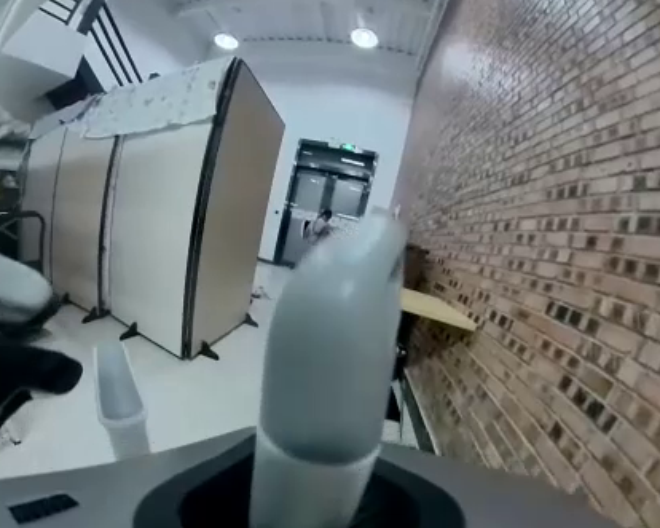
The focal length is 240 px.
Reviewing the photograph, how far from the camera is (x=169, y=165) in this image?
114.0cm

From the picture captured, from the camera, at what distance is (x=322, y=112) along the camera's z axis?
5.251 meters

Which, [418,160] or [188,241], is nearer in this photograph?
[188,241]

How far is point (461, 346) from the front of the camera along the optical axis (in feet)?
3.579

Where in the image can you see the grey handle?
(330,370)

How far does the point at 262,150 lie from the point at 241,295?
3.593 feet

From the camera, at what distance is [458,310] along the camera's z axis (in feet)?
4.115

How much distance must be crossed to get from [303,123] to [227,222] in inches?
192.65

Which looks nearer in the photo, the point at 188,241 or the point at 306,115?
the point at 188,241

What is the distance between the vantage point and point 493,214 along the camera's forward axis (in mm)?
1179

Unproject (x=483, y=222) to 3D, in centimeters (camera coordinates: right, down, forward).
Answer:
(84.5, -25.1, 125.6)

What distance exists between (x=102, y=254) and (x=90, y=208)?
1.213 ft

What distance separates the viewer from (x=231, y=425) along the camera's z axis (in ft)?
2.832

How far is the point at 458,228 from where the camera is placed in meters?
1.577

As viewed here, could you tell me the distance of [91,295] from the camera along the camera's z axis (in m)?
1.315

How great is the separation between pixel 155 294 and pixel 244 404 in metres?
0.844

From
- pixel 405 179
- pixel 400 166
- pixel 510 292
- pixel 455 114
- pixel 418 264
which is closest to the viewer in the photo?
pixel 510 292

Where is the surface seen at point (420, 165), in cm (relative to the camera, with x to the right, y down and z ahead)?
(125.1, -139.1, 329.3)
